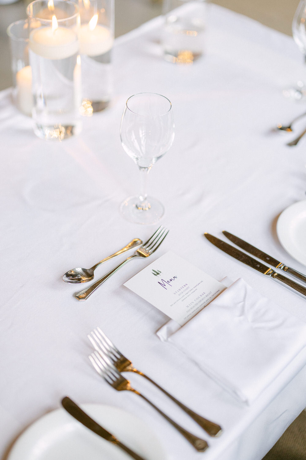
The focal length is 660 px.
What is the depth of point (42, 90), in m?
1.038
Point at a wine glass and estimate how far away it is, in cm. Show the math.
Pixel: (146, 148)
Endpoints: (141, 223), (149, 92)
Apparent size = sqrt((149 - 141)^2 + (223 - 92)^2) = 131 px
Real size ≈ 17.8 cm
Depth = focal length * real size / apparent size = 660 * 17.8 / 131 = 89.7 cm
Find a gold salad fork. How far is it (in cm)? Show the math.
Pixel: (128, 366)
Endpoints: (89, 334), (219, 435)
Apparent size = sqrt((219 - 89)^2 + (435 - 334)^2) = 165 px
Real size ≈ 19.1 cm
Depth = focal length * real size / apparent size = 660 * 19.1 / 165 = 76.4 cm
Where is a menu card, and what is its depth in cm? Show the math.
Pixel: (175, 287)
Endpoints: (131, 277), (215, 296)
Apparent size = sqrt((215 - 131)^2 + (296 - 277)^2) = 86 px
Real size ≈ 11.1 cm
Depth = focal length * real size / apparent size = 660 * 11.1 / 86 = 85.2 cm
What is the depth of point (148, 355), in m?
0.779
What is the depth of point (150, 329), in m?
0.808
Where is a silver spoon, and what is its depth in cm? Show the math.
Pixel: (89, 272)
Endpoints: (65, 282), (141, 240)
Apparent size = sqrt((141 - 65)^2 + (282 - 240)^2) = 87 px
Real size ≈ 11.2 cm
Depth = focal length * real size / apparent size = 660 * 11.2 / 87 = 85.0 cm
